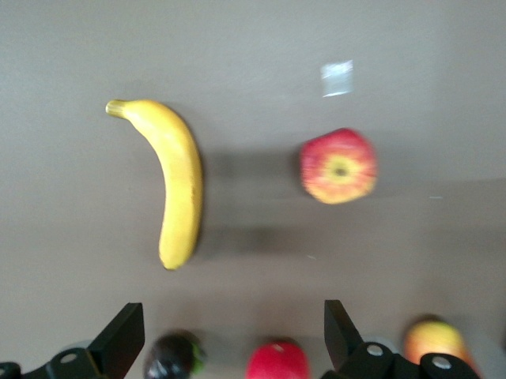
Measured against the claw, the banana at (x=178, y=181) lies left.
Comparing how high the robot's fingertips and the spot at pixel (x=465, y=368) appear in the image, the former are higher.
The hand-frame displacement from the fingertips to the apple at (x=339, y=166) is 82mm to the right, 76mm up and 104mm forward.
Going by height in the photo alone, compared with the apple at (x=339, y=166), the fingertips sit lower.
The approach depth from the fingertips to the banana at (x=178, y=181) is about 148mm.
